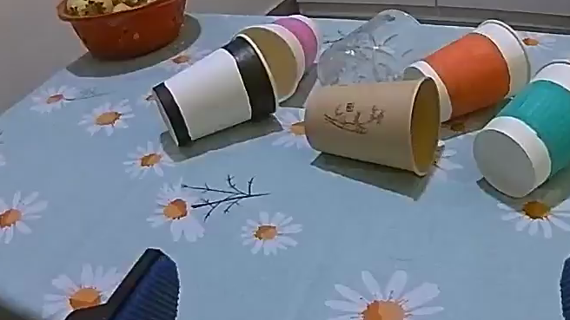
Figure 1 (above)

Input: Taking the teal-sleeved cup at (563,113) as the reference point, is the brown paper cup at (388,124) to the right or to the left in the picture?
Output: Left
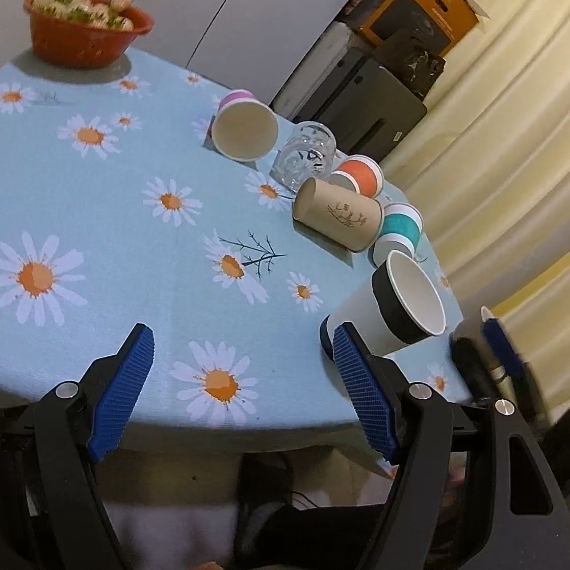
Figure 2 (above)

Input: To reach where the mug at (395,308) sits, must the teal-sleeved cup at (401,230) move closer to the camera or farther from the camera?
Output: Closer
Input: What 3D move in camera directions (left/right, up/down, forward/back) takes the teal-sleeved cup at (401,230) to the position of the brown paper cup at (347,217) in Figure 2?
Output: Left 94 mm, up 11 mm and back 51 mm
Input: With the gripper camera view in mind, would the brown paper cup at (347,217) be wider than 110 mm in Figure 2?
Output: No
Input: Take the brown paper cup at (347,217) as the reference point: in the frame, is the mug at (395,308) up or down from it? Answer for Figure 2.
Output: Down
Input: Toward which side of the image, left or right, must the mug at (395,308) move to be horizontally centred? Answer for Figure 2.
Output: Left
